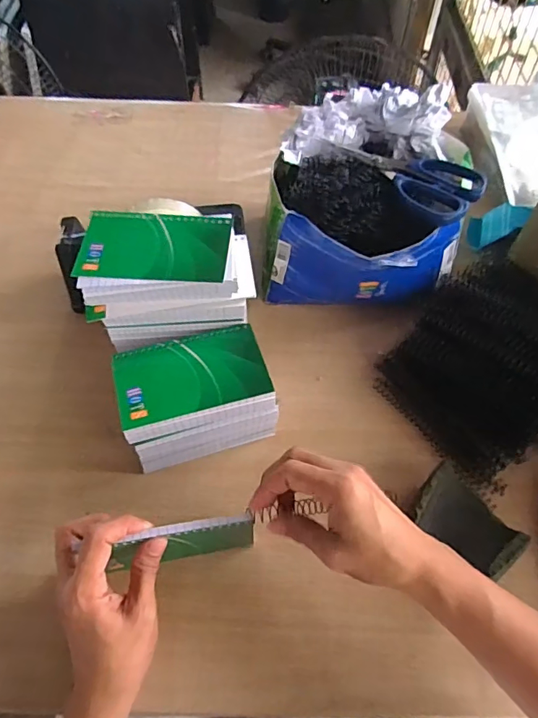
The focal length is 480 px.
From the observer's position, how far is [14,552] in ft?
1.383

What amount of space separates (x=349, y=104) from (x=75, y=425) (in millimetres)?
464

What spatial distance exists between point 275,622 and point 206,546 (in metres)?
0.082

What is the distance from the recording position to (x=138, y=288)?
1.343ft

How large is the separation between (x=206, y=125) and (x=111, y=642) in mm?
752

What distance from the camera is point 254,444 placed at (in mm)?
485

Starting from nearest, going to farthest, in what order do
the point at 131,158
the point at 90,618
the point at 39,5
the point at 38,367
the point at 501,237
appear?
the point at 90,618
the point at 38,367
the point at 501,237
the point at 131,158
the point at 39,5

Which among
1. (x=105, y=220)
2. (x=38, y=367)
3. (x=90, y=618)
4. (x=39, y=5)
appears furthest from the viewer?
(x=39, y=5)

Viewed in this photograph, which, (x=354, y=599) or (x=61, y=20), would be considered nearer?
(x=354, y=599)

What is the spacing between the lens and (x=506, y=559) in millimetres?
392

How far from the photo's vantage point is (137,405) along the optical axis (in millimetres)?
408

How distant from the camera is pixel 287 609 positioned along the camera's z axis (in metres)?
0.396

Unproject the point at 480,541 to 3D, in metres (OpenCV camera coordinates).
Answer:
(0.176, 0.152, 0.403)

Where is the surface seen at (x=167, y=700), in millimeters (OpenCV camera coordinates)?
(-75, 253, 358)

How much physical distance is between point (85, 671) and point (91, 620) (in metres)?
0.033

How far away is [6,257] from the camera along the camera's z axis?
0.618 m

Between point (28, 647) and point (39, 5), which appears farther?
point (39, 5)

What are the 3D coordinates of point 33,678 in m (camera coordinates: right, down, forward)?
(-0.179, 0.242, 0.368)

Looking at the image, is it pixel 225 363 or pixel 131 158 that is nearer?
pixel 225 363

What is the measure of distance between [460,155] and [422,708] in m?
0.524

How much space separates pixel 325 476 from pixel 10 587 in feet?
0.950

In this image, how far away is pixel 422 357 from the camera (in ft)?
1.679

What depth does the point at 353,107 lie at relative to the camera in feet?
1.816
